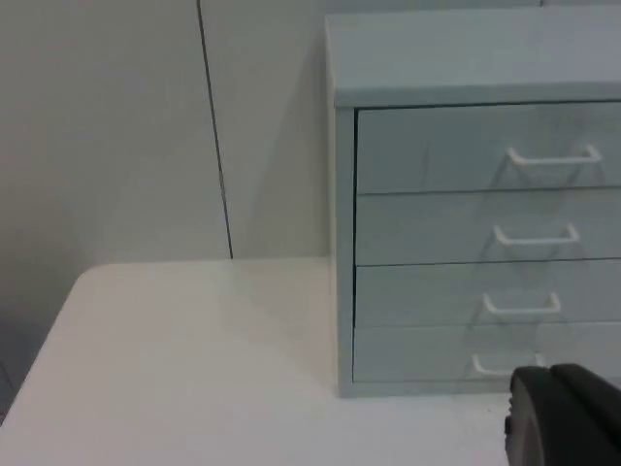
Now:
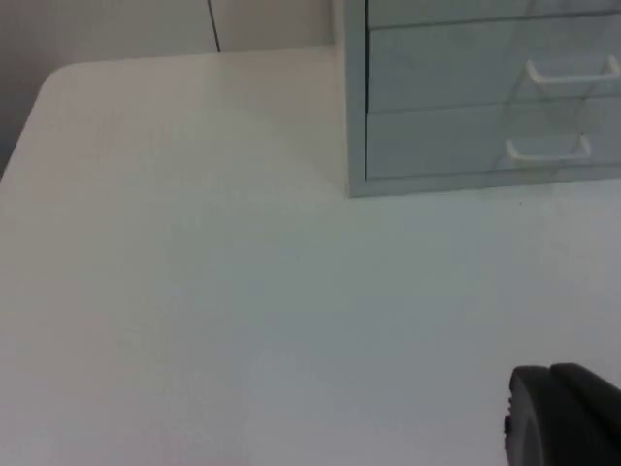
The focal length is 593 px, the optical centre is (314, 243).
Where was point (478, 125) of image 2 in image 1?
[448, 341]
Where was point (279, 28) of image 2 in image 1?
[283, 242]
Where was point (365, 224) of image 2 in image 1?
[351, 423]
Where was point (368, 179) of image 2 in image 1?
[355, 381]
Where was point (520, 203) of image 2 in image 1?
[489, 410]
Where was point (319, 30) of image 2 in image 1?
[317, 244]
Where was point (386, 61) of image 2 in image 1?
[369, 289]
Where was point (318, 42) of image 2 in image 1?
[316, 253]
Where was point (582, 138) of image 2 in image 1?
[537, 356]
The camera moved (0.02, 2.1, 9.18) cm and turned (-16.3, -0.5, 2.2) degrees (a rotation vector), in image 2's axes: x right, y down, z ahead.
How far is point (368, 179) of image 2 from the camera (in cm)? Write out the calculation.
Same point in image 1: (355, 381)
Lens distortion: small
Without the rotation = (355, 381) rotated by (16.3, 0.5, -2.2) degrees = (361, 208)
Shift in y = 208 − 179 = 29 px
Pixels from centre = 208 − 243 = -35 px
Depth = (focal length × move down − pixels from centre × move ahead) ÷ shift = (593 × 2.1 − (-35) × 9.18) ÷ 29 = (1245.3 − (-321.3)) ÷ 29 = 1566.6 ÷ 29 = 54.0 cm
